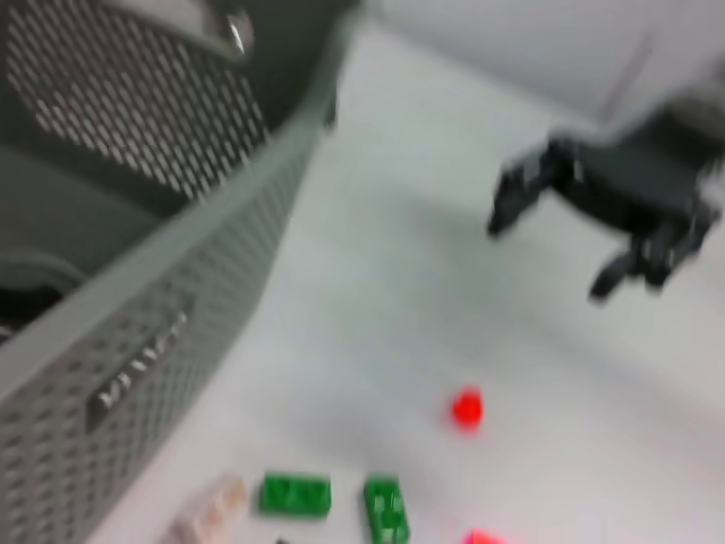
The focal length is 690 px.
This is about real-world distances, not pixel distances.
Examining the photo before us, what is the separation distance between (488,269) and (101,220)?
0.957ft

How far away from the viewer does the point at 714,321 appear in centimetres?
60.3

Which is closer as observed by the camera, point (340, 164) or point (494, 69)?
point (340, 164)

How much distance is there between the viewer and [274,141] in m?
0.284

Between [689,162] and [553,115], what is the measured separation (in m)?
0.519

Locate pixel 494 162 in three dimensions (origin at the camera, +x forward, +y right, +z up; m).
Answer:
(0.722, 0.145, 0.120)

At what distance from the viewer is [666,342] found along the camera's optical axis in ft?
1.800

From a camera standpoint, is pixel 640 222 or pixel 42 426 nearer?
pixel 42 426

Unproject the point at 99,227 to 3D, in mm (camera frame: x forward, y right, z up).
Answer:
(435, -160, 31)

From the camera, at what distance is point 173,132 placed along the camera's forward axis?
0.404m

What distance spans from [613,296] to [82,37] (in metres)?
0.442

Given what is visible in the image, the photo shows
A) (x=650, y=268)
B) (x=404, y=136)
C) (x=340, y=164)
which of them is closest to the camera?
(x=650, y=268)

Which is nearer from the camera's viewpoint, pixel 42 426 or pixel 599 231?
pixel 42 426

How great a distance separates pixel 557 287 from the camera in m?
0.564

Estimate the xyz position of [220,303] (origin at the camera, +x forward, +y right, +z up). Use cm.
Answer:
(28.0, -5.5, -1.1)

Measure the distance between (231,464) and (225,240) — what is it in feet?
0.448

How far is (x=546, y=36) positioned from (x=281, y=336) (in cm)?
58.8

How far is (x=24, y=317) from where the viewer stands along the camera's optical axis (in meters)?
0.346

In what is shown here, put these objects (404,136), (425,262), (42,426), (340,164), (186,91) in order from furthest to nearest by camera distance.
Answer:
(404,136)
(340,164)
(425,262)
(186,91)
(42,426)

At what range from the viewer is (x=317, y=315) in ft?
1.443

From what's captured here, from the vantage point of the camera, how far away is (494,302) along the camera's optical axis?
51.6 centimetres

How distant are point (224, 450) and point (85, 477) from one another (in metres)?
0.114

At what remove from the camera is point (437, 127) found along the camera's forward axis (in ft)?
2.458
